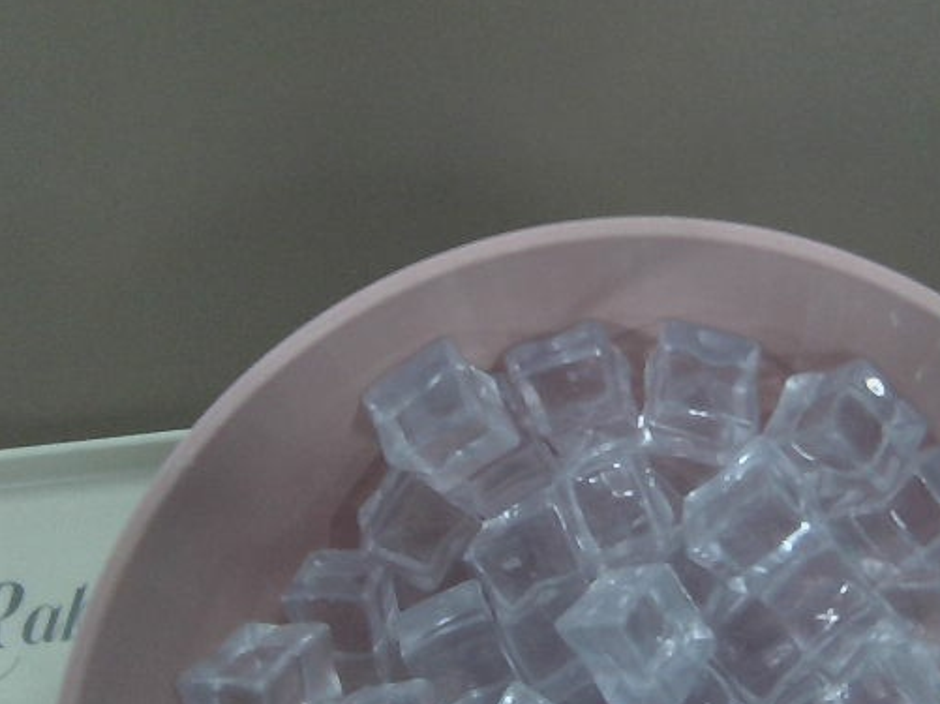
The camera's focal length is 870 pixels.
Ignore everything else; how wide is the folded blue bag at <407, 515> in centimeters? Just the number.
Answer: no folded blue bag visible
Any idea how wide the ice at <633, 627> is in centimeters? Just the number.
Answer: 2.6
